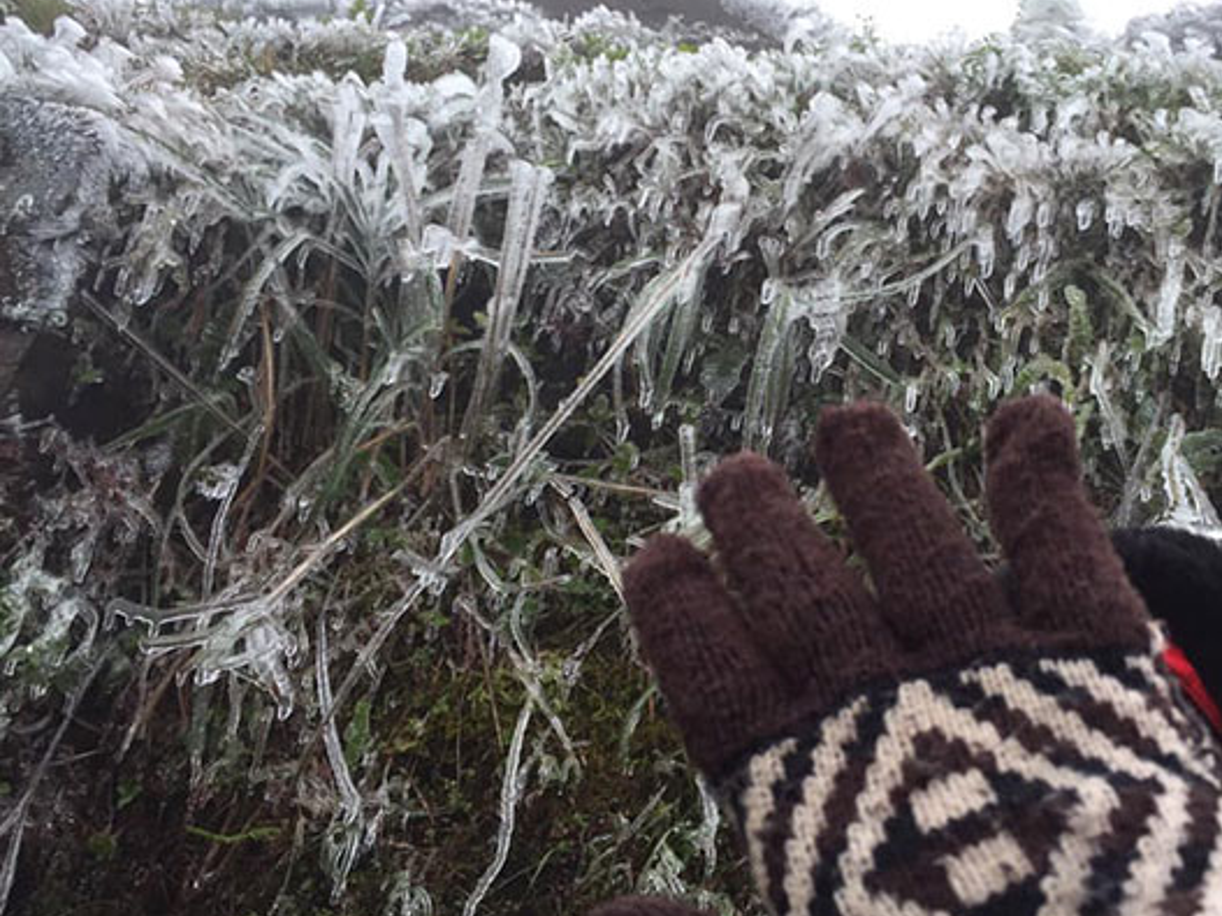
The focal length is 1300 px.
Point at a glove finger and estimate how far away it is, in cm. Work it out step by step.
Pixel: (1056, 532)
Opposite edges: (1007, 404), (1100, 645)
Span in pixels = √((1100 − 1007)² + (645 − 404)²) = 258 px
Physical span ≈ 7.0 cm
Depth = focal length × physical span ÷ span in pixels = 1300 × 7.0 ÷ 258 = 35.3 cm
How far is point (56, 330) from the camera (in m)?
0.517
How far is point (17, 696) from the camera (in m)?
0.483
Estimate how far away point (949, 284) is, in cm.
54.1
